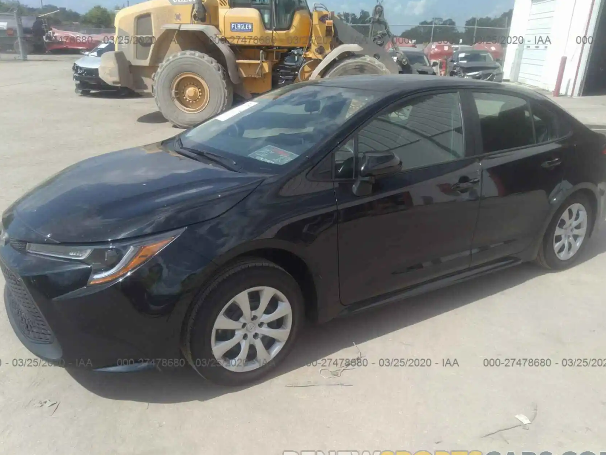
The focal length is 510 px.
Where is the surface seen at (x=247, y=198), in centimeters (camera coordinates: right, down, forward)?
(-30, -15, 270)

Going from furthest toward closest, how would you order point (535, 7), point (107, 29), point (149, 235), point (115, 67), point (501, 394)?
1. point (107, 29)
2. point (535, 7)
3. point (115, 67)
4. point (501, 394)
5. point (149, 235)

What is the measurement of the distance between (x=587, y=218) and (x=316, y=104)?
2.68 metres

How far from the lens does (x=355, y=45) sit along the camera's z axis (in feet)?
32.2

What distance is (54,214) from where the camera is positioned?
267 centimetres

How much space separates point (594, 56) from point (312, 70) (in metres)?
11.4

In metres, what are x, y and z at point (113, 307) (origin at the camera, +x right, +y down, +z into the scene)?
(-0.90, 0.38, 2.39)

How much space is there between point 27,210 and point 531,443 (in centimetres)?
292

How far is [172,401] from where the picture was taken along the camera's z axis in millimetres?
2714

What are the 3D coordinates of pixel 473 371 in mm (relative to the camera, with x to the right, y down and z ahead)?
(1025, 862, 3082)

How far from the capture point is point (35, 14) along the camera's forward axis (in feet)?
148

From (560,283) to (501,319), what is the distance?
3.01 ft

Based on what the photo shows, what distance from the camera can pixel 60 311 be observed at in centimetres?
240

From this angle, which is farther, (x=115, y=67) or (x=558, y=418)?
(x=115, y=67)

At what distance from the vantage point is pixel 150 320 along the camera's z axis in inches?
96.9

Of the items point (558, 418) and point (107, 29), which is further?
point (107, 29)

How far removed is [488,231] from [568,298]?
3.02 feet

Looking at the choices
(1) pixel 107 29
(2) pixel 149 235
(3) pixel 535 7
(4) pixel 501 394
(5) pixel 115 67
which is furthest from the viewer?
(1) pixel 107 29

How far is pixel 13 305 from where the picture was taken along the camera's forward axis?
2.84 metres

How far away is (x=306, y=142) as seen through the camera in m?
3.10

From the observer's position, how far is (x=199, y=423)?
2.57 meters

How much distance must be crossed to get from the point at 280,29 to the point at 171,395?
28.8ft
